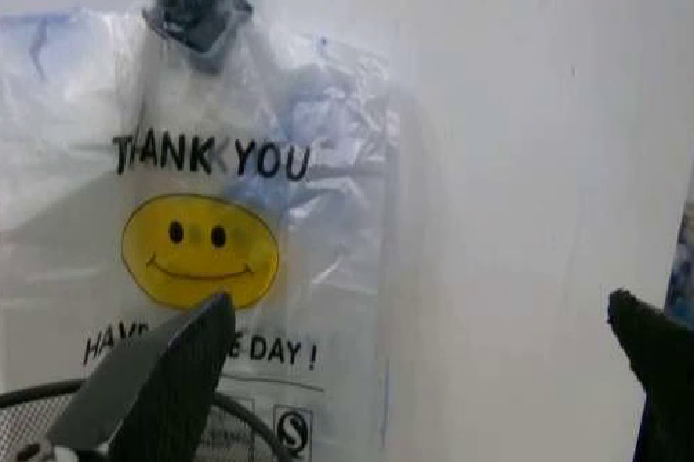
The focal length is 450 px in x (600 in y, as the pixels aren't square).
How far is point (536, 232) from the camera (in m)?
0.475
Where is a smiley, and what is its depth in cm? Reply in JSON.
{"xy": [192, 246], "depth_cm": 42.3}
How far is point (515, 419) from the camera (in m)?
0.518
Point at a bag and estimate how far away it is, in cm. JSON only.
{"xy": [174, 166], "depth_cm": 40.6}
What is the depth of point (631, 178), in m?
0.467
